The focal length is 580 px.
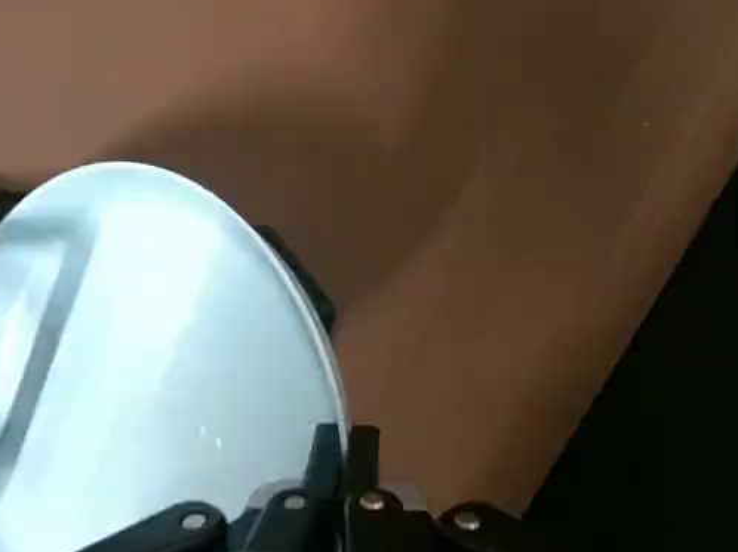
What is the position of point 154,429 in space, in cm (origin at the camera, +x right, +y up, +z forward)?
(-6.9, -5.0, 18.9)

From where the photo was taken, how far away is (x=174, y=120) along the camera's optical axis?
0.246m

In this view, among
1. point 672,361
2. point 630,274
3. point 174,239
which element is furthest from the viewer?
point 672,361

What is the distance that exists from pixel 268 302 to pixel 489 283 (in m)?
0.276

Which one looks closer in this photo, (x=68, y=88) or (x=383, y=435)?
(x=68, y=88)

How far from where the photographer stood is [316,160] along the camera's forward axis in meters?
0.292

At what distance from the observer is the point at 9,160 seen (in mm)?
223

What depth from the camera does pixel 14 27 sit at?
7.93 inches

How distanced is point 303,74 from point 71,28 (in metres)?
0.096

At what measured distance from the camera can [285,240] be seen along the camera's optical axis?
1.009 feet

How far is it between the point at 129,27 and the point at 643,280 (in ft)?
1.590

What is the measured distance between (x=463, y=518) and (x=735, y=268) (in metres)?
0.517

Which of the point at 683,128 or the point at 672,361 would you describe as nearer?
the point at 683,128

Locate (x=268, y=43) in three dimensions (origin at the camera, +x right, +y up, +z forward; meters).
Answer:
(-0.044, 0.103, 0.249)

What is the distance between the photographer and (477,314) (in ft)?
1.410

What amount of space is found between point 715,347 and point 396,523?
0.520 metres

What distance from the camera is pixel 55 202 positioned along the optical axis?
0.598ft

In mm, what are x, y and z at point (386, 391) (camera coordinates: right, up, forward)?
(13, -84, 421)

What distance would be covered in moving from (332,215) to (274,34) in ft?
0.332

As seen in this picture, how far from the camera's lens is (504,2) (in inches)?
11.69

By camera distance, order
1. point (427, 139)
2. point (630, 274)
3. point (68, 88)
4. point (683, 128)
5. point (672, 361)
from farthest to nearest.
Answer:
point (672, 361)
point (630, 274)
point (683, 128)
point (427, 139)
point (68, 88)

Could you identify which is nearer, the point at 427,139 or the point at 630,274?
the point at 427,139

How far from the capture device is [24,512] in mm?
205
